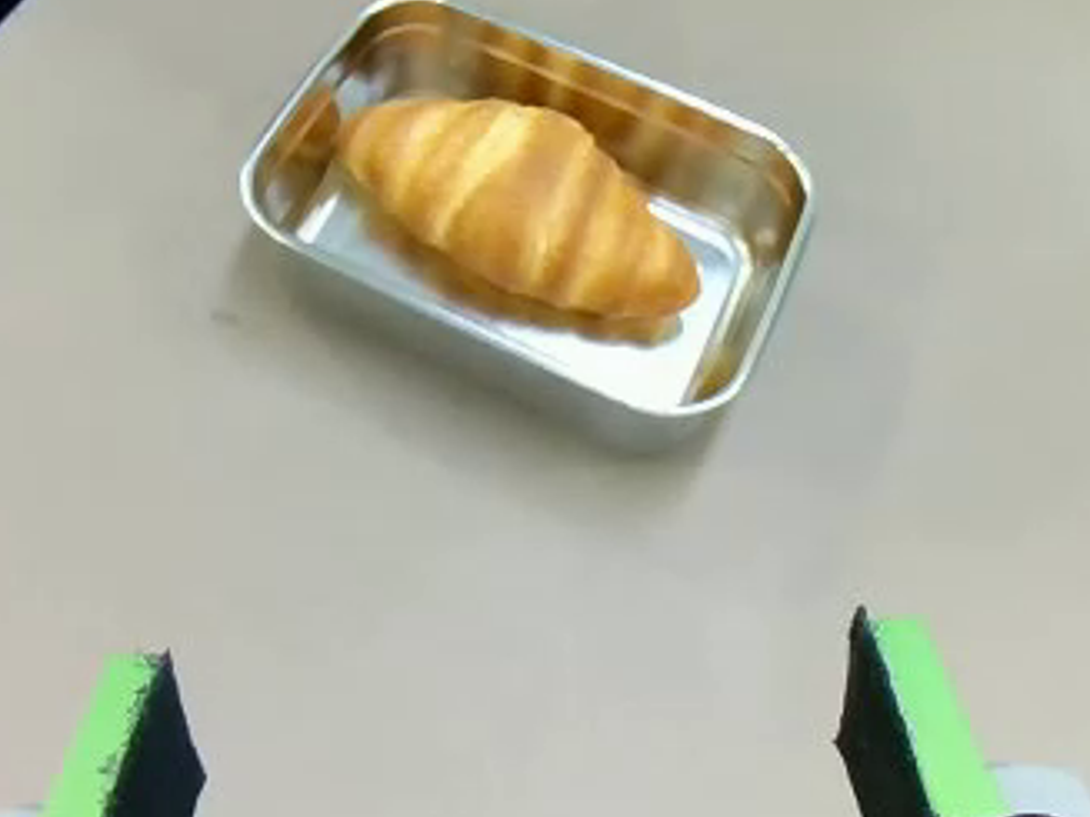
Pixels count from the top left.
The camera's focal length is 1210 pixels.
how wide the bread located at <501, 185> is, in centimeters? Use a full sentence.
Measured across, the bread located at <501, 185> comes to 6.8 cm.
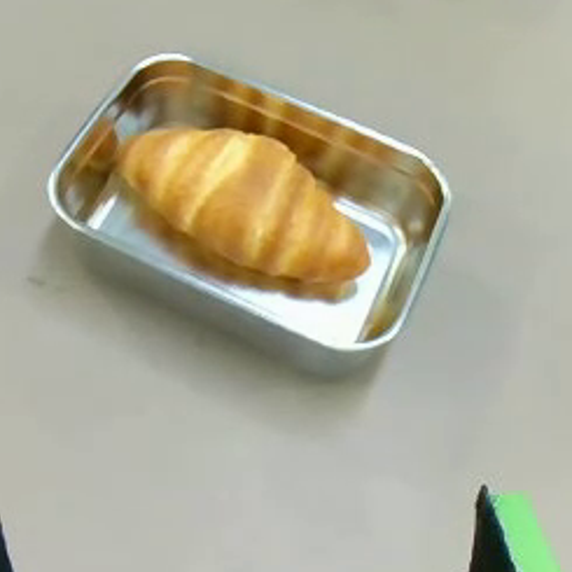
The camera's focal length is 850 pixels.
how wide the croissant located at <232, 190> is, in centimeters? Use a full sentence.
Measured across, the croissant located at <232, 190> comes to 6.9 cm.
